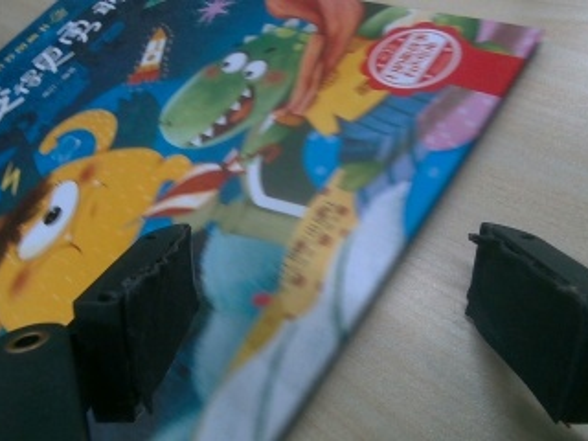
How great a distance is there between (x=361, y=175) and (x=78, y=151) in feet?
0.419

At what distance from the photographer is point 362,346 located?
0.108 m

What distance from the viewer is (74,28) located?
9.41 inches

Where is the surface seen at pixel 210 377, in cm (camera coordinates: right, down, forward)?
(-2.4, 4.5, 11.3)

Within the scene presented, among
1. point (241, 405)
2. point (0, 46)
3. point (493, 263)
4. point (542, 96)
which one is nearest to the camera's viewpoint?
point (493, 263)

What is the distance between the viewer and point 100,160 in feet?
0.555

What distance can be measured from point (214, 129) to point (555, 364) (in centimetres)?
13.4

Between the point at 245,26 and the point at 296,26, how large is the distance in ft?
0.089

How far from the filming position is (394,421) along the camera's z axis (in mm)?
98

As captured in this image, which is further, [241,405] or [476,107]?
[476,107]

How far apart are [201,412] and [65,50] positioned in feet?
0.718

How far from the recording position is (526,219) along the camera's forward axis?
0.366 feet

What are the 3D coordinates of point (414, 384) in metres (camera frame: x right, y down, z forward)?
(0.030, 0.041, 0.100)

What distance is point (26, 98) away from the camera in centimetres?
21.3

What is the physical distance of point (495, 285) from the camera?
80 mm

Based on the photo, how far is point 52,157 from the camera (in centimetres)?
18.0

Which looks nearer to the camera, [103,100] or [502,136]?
[502,136]
